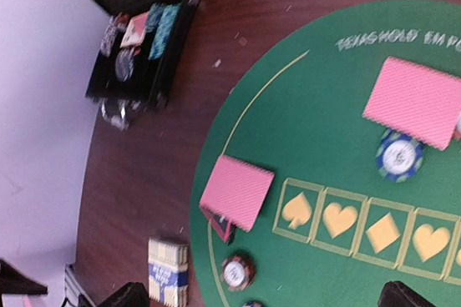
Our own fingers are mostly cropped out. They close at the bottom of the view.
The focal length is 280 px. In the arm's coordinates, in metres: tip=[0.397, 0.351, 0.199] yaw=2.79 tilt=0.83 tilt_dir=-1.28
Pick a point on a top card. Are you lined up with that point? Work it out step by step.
Top card: at (417, 100)
Spot straight below the gripper: (371, 246)
Gap right in the image ≈ 0.058 m
Gap up in the image ≈ 0.127 m
Image right, in the arm's axes = (cos(yaw), sin(yaw)) = (cos(2.79), sin(2.79)) = (-0.939, 0.344)
Image up, in the arm's axes = (-sin(yaw), cos(yaw)) = (-0.344, -0.939)
Move = gap right · image right + gap up · image up = 0.058 · (-0.939, 0.344) + 0.127 · (-0.344, -0.939) = (-0.098, -0.099) m
Goal = tip + move = (0.397, 0.351) + (-0.098, -0.099) = (0.299, 0.252) m
Distance to move = √((-0.098)² + (-0.099)²) = 0.139 m
Lined up (within 0.02 m)? 0.139 ≥ 0.02, so no
